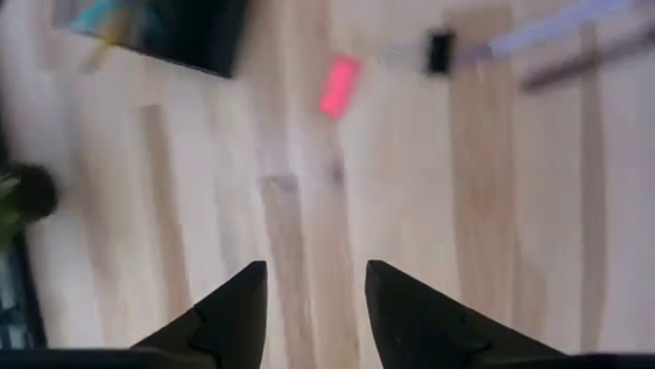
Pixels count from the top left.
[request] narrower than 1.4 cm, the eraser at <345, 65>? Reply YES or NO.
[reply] NO
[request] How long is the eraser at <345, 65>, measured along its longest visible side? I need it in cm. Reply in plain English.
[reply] About 5.1 cm.
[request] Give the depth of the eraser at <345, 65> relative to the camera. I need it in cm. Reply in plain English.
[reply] That's 32.0 cm.
